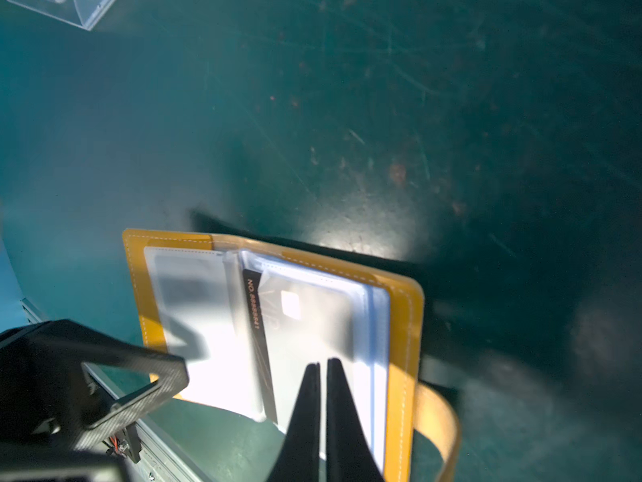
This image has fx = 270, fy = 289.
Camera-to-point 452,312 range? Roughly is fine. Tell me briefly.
92mm.
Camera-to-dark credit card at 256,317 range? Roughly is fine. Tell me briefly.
129mm.
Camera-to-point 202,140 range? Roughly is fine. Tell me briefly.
126mm.
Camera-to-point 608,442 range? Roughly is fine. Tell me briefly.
83mm.
